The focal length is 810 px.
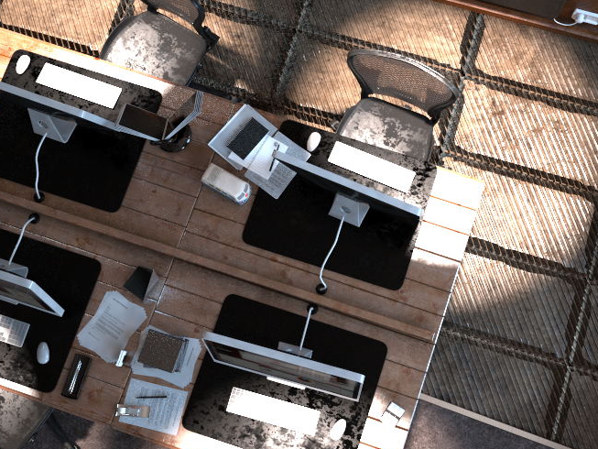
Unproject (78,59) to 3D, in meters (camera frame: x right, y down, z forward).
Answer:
(-1.17, -0.88, 4.39)

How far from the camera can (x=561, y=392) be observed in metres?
4.58

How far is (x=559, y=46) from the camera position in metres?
4.98

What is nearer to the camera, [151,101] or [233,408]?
[233,408]

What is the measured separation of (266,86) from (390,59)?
1280 mm

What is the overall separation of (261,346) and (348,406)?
0.70 metres

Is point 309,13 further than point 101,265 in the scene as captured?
Yes

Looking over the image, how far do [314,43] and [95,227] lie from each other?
1.88 m

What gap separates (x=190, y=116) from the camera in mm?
3888

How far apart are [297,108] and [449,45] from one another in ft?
3.39

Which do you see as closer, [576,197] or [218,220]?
[218,220]

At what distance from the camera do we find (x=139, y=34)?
184 inches

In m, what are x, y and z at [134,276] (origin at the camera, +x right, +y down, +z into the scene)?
(-0.81, 0.25, 4.08)

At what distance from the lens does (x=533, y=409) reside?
4.57 meters

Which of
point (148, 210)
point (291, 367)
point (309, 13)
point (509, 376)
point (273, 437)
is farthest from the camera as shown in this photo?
point (309, 13)

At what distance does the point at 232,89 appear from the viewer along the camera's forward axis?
5078 mm

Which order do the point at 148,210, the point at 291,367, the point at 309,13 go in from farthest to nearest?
the point at 309,13 > the point at 148,210 > the point at 291,367

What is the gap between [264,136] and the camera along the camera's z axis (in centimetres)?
421

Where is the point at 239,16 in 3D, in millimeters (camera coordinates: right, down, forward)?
(-377, -1325, 5183)

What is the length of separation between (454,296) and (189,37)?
2146 mm

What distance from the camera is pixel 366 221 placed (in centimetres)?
409

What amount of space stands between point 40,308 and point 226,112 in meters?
1.34

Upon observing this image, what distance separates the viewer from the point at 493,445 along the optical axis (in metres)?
4.53
